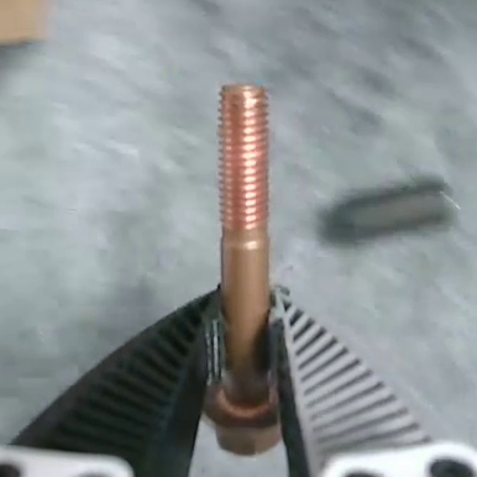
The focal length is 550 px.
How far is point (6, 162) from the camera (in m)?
0.201
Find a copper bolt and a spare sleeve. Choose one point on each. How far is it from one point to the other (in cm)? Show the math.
Copper bolt: pixel (245, 200), depth ≈ 10.4 cm
Spare sleeve: pixel (386, 209), depth ≈ 20.2 cm
Gap across the image ≈ 4.9 cm
Depth gap = 20.2 − 10.4 = 9.8 cm
Total distance = √(gap across the image² + depth gap²) = √(4.9² + 9.8²) = 11.0 cm
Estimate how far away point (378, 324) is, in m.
0.223
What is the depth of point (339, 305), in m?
0.220
